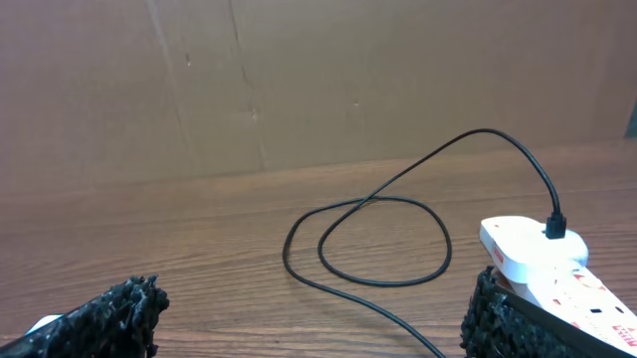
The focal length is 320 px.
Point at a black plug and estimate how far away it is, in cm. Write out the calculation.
Pixel: (555, 222)
Edges: (554, 238), (558, 212)
Size in pixels = √((558 - 554)² + (238 - 212)²) = 26 px
Actual size ≈ 2.3 cm
Distance = focal length × actual size / size in pixels = 320 × 2.3 / 26 = 28.3 cm
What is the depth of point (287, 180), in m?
0.599
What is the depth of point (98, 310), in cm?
7.1
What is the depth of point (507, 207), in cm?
43.0
